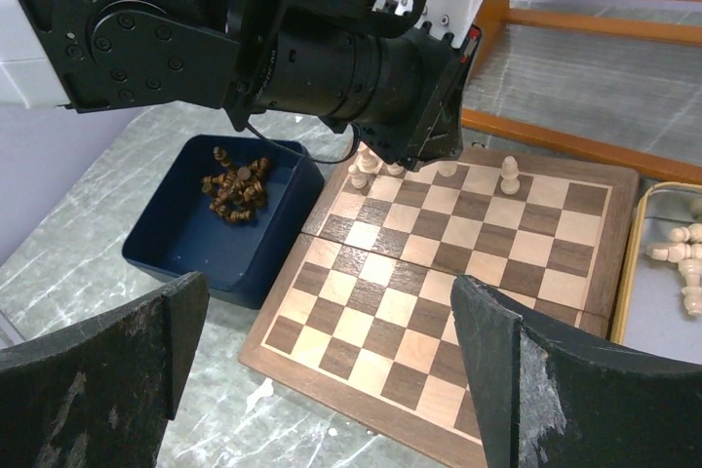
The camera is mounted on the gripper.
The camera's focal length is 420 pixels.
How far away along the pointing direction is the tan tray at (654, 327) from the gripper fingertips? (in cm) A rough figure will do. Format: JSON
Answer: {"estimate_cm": 7}
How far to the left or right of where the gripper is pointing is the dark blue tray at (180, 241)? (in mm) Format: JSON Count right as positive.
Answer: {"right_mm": -206}
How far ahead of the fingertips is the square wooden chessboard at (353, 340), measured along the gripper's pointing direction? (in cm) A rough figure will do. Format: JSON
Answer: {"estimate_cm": 9}
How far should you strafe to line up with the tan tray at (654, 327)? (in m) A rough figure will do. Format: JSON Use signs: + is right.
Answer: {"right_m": 0.25}
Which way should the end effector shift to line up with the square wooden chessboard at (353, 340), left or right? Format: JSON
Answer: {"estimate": "right"}
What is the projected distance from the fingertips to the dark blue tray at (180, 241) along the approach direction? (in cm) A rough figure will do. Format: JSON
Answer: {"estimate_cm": 26}
